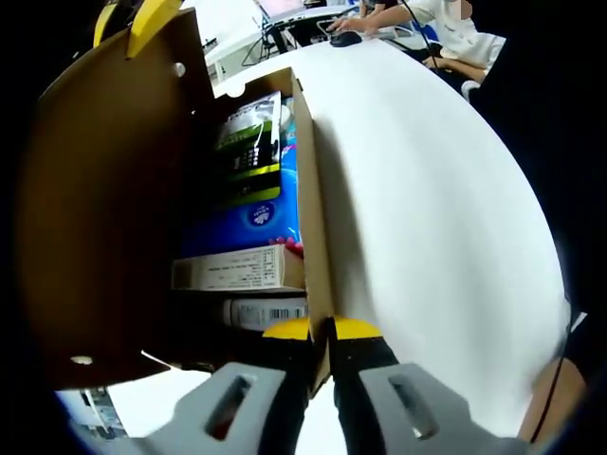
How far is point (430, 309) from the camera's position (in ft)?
0.467

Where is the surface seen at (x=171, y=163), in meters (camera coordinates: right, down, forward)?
(-0.154, -0.071, 0.161)

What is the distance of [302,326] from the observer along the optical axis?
0.095 meters

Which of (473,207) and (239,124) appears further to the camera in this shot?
(239,124)

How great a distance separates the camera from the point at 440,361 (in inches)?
4.77

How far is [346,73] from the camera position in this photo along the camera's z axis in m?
0.294

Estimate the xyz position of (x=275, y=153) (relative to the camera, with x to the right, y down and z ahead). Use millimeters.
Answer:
(-36, -67, 163)

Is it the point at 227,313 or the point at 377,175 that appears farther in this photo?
the point at 377,175

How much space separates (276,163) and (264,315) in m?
0.126

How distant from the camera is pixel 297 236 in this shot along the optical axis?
13.9cm

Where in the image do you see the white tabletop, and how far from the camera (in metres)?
(446,209), 0.168 metres

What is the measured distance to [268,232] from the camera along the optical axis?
0.464 feet

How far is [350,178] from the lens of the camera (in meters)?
0.207

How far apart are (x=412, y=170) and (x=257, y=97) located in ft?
0.692

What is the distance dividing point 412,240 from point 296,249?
105mm

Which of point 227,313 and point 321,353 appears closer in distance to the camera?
point 321,353

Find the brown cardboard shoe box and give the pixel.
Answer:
(310, 218)

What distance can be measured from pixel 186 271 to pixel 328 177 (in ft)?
0.565

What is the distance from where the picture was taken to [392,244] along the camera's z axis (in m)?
0.172
